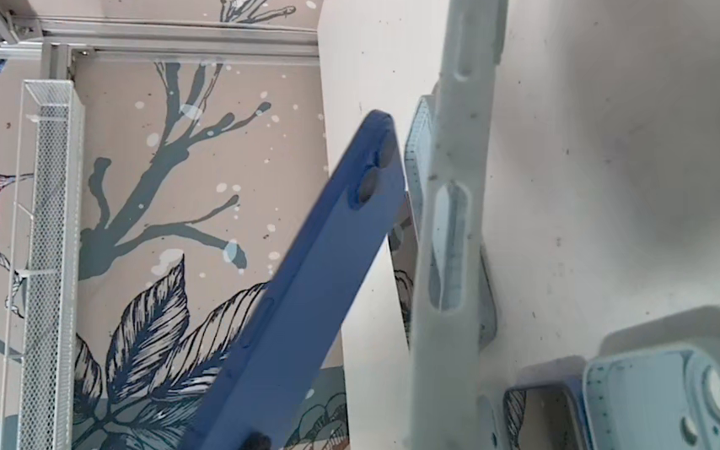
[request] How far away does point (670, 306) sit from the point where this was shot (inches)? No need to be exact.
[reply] Roughly 7 in from the viewpoint.
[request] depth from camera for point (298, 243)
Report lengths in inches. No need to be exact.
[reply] Close to 8 in.
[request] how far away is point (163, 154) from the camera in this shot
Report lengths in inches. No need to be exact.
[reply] Somewhere near 34 in.
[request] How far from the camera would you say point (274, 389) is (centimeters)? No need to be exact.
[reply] 22 cm.
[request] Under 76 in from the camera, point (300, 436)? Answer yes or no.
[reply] yes
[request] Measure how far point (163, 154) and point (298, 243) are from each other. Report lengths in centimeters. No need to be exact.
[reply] About 69 cm.
